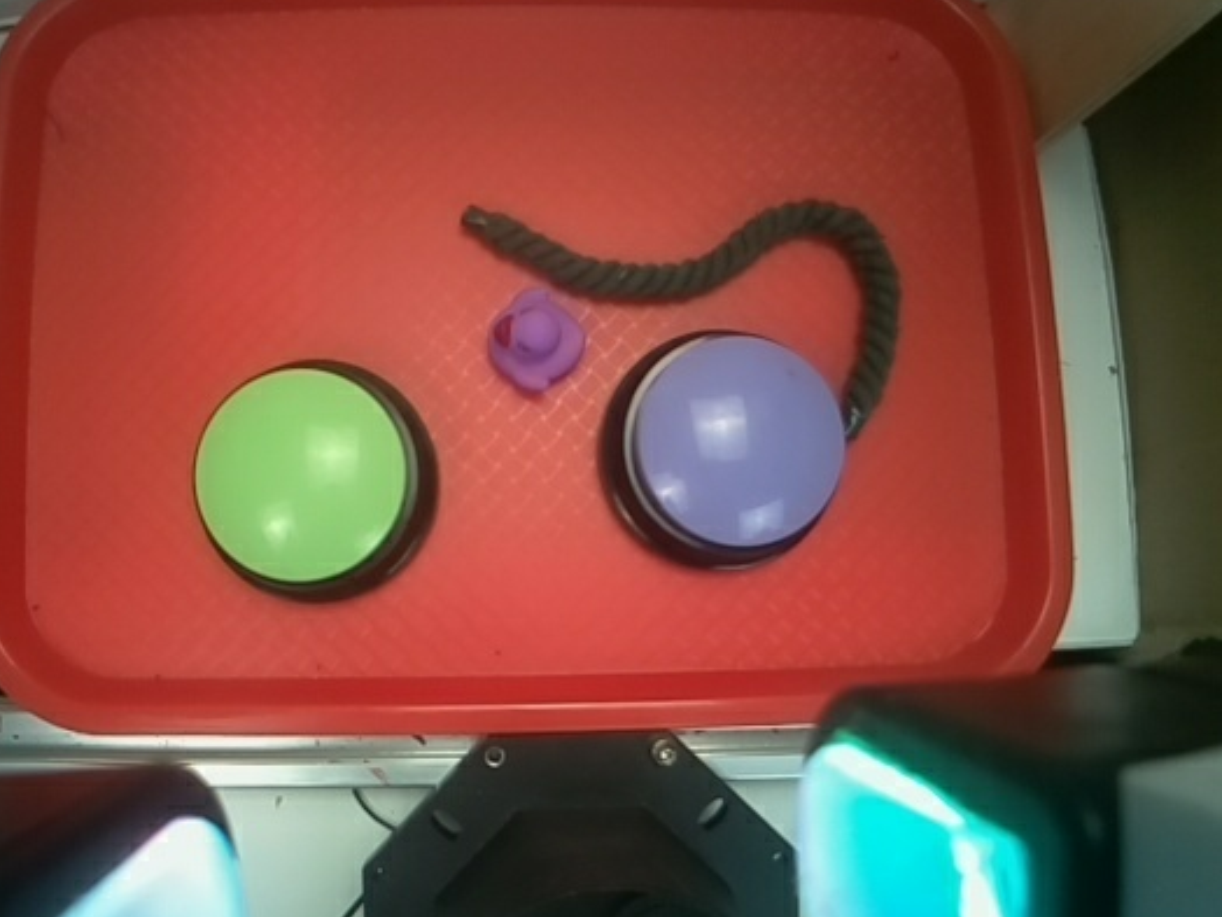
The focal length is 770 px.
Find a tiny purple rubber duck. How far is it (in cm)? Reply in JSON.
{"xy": [535, 341], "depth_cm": 26.3}
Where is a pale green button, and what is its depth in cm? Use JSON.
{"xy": [308, 479], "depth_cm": 25.2}
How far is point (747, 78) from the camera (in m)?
0.294
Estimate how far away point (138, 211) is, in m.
0.290
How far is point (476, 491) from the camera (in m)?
0.285
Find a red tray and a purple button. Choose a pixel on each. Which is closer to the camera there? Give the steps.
Red tray: at (236, 173), depth ≈ 29.0 cm
Purple button: at (735, 449), depth ≈ 25.2 cm
Compare the depths: 25.2 < 29.0
Closer: purple button
